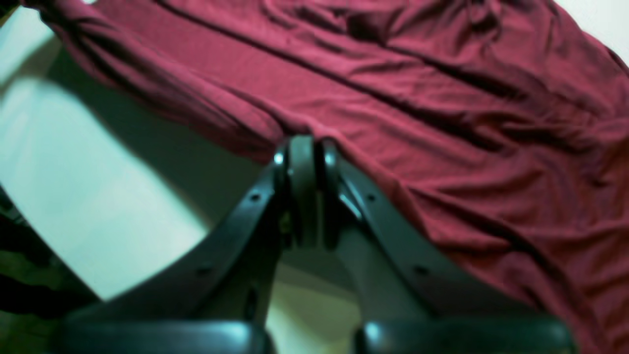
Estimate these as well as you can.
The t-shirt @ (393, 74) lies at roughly 265 mm from the camera.
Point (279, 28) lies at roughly 301 mm from the camera.
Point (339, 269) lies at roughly 198 mm from the camera.
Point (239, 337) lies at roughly 36 mm from the camera.
